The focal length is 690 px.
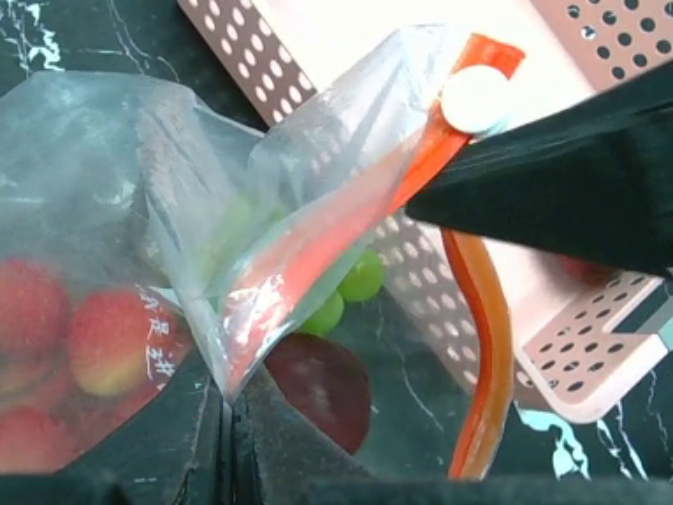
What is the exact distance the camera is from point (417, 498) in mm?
33

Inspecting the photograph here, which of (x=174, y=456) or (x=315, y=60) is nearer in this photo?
(x=174, y=456)

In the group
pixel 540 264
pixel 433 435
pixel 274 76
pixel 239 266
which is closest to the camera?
pixel 239 266

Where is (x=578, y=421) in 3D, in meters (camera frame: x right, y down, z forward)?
(0.102, 0.072, 0.309)

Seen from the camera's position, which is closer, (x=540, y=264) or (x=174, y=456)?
(x=174, y=456)

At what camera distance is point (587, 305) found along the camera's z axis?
0.396 meters

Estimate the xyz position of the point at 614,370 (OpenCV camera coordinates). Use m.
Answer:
(0.121, 0.052, 0.321)

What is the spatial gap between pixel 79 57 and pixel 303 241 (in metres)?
0.259

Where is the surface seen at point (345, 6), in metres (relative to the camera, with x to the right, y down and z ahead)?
(0.004, -0.139, 0.396)

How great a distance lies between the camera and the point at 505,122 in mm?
167

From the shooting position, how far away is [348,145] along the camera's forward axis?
15.9 centimetres

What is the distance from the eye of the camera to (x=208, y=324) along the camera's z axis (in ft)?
0.393

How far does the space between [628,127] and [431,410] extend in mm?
252

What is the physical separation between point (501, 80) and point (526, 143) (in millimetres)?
18

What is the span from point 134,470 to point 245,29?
26.2 cm

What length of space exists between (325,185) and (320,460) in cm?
7.9

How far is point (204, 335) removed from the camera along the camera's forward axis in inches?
4.68

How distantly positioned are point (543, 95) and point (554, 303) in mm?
125

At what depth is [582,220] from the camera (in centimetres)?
17.0

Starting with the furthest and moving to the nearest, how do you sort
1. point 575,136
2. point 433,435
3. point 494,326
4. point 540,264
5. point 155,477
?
point 540,264 > point 433,435 > point 494,326 > point 575,136 > point 155,477

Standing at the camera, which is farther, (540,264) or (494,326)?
(540,264)

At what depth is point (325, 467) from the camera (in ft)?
0.268

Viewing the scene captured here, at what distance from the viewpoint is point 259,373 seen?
119 mm
